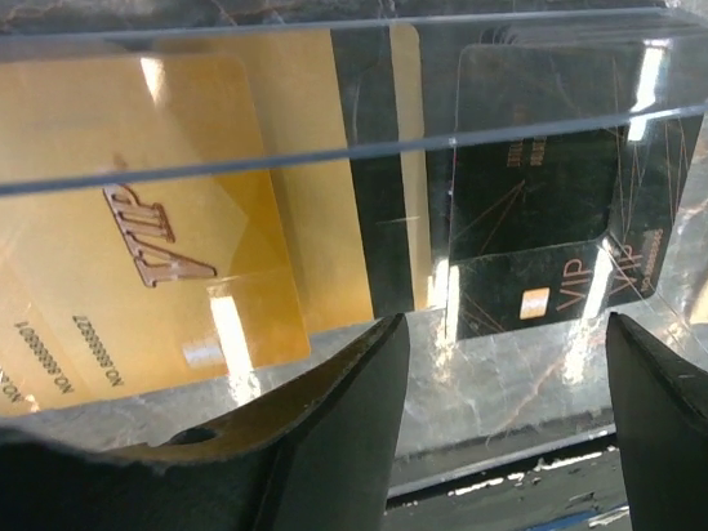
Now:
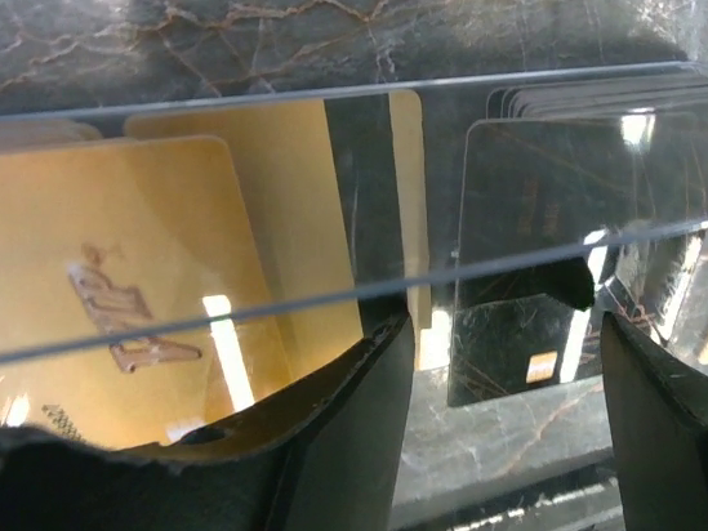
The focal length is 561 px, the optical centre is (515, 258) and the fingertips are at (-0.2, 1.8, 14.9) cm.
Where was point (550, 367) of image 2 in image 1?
[542, 305]
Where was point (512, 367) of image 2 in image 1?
[506, 301]
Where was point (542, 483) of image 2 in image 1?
[541, 450]
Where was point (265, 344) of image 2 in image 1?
[275, 266]
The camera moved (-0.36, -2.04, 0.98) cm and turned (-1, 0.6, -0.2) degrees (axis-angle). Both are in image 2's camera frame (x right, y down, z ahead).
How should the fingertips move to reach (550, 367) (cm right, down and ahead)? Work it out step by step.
Same point in image 1: (542, 305)
Lens distortion: small
With the camera's turn undone = (542, 305) rotated by (1, -0.6, 0.2) degrees = (536, 295)
Parallax in y = 295 - 367 = -72 px
Pixels from centre = 295 - 258 = 37 px
Depth = (focal length * move down - pixels from centre * move ahead) / parallax = (561 * (-2.04) - 37 * 0.98) / (-72) = (-1144.44 - 36.26) / (-72) = -1180.7 / (-72) = 16.4 cm
Right of the camera = (x - centre x) * depth / focal length = (550 - 515) * 16.4 / 561 = 1.0 cm
Down from the camera = (y - centre y) * depth / focal length = (367 - 258) * 16.4 / 561 = 3.2 cm
From the fingertips = (right, down, depth) - fingertips = (1.0, 3.2, 16.4) - (-0.2, 1.8, 14.9) = (1.2, 1.4, 1.5) cm
Is that point where the fingertips would close? no
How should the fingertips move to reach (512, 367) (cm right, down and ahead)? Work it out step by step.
Same point in image 1: (506, 301)
Lens distortion: small
With the camera's turn undone = (506, 301) rotated by (1, -0.6, 0.2) degrees = (500, 291)
Parallax in y = 291 - 367 = -76 px
Pixels from centre = 291 - 258 = 33 px
Depth = (focal length * move down - pixels from centre * move ahead) / parallax = (561 * (-2.04) - 33 * 0.98) / (-76) = (-1144.44 - 32.34) / (-76) = -1176.78 / (-76) = 15.5 cm
Right of the camera = (x - centre x) * depth / focal length = (512 - 515) * 15.5 / 561 = -0.1 cm
Down from the camera = (y - centre y) * depth / focal length = (367 - 258) * 15.5 / 561 = 3.0 cm
From the fingertips = (right, down, depth) - fingertips = (-0.1, 3.0, 15.5) - (-0.2, 1.8, 14.9) = (0.1, 1.2, 0.6) cm
Is that point where the fingertips would close? maybe
